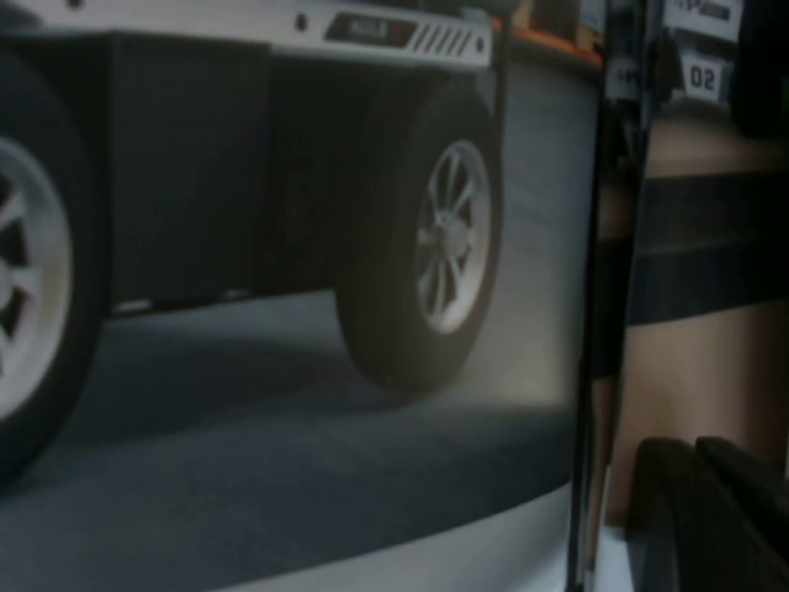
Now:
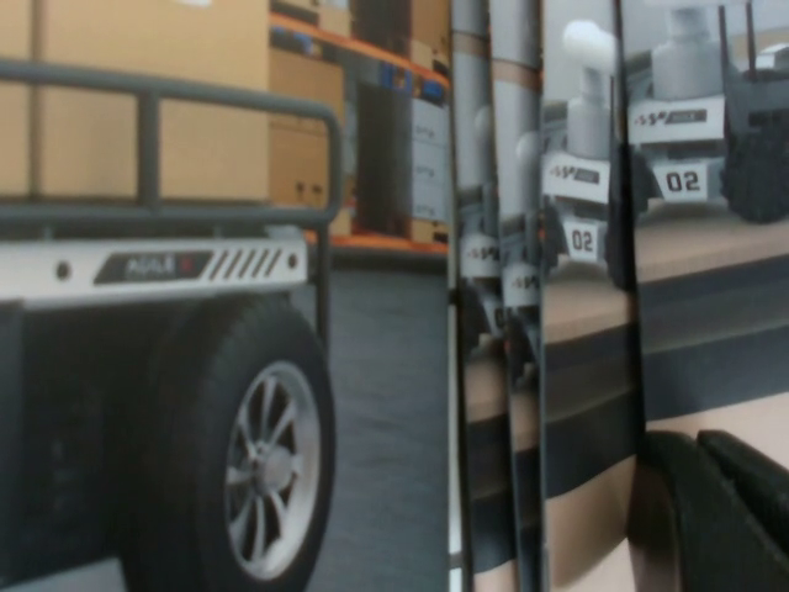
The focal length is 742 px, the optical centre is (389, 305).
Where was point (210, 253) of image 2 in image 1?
[415, 25]
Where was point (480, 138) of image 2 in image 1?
out of view
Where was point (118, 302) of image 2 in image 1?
[342, 60]
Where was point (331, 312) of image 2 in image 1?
[506, 102]
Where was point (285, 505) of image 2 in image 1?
[460, 271]
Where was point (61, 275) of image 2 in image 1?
[299, 26]
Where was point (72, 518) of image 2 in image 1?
[301, 249]
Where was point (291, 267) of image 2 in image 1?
[478, 50]
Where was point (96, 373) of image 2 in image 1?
[323, 122]
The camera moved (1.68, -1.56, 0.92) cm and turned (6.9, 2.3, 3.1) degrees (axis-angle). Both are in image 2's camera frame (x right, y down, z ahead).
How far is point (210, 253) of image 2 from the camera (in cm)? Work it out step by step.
Match in image 1: (415, 25)
Lens distortion: small
Without the rotation = (415, 25) rotated by (-6.9, -2.3, -3.1) degrees = (373, 123)
Shift in x = 373 - 210 = 163 px
Pixels from centre = 373 - 389 = -16 px
Depth = (focal length * move right - pixels from centre * move ahead) / shift = (742 * 1.68 - (-16) * 0.92) / 163 = (1246.56 - (-14.72)) / 163 = 1261.28 / 163 = 7.7 cm
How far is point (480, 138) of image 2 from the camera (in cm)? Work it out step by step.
Match in image 1: out of view, so can't triangulate
Depth: about 10.8 cm
